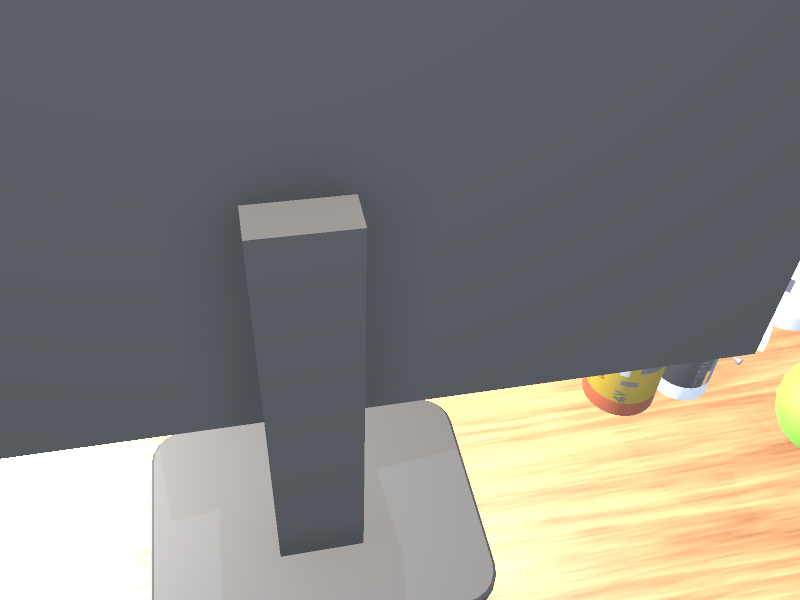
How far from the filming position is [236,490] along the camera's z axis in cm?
59.3

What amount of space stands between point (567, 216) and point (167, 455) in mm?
344

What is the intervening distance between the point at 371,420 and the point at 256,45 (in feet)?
1.18

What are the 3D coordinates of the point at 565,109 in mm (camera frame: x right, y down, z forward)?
(75, -87, 389)

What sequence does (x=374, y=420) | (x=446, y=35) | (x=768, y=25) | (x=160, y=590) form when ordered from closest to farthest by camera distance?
(x=446, y=35), (x=768, y=25), (x=160, y=590), (x=374, y=420)

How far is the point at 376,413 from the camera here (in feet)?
2.12

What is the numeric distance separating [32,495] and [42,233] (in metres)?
0.29

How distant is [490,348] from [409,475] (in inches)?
6.06

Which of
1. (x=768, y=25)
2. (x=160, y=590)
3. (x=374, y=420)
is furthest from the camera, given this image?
(x=374, y=420)

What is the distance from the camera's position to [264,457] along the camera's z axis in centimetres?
61.4

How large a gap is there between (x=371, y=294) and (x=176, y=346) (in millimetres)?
105

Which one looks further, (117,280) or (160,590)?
(160,590)

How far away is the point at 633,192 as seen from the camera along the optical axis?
1.423 ft

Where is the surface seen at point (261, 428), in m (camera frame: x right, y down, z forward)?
(-0.102, 0.095, 0.632)

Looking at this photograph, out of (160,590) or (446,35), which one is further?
(160,590)

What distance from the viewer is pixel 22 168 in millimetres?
354

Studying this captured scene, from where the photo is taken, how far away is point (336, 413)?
466 mm

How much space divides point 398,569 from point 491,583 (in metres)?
0.06

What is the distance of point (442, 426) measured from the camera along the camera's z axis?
2.097 feet

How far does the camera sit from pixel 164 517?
0.58m

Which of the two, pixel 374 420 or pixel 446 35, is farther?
pixel 374 420

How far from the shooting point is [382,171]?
1.288ft

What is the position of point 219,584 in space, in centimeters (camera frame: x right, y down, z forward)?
(-11.5, 18.1, 54.3)
